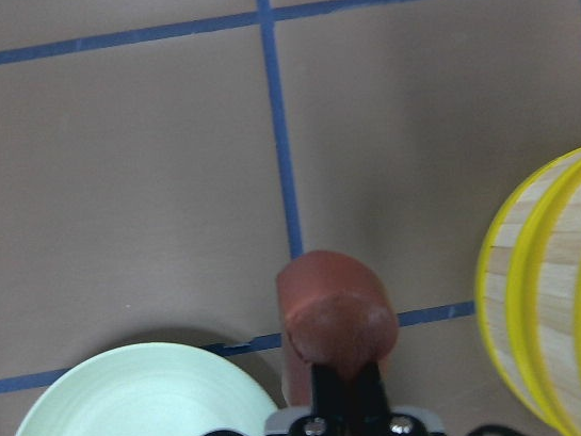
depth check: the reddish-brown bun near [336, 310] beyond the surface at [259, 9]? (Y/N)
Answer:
N
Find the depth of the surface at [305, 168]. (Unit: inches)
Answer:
14.6
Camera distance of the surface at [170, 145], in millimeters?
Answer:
373
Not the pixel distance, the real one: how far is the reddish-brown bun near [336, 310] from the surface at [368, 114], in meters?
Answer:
0.253
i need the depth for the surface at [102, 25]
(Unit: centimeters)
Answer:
37.6
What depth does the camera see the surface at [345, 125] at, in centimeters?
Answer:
37.2
